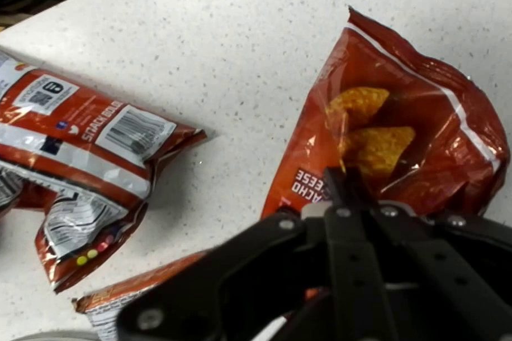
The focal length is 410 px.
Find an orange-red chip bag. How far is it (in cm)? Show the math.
Location: (398, 119)
Edge pixels: (302, 109), (487, 203)
Size in the image = sqrt((487 - 302)^2 + (203 - 109)^2) = 208 px
Actual size ≈ 8.1 cm
Distance = focal length * actual size / size in the image = 410 * 8.1 / 208 = 16.0 cm
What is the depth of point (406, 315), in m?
0.09
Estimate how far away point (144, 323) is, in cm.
8.5
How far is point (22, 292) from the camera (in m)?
0.32
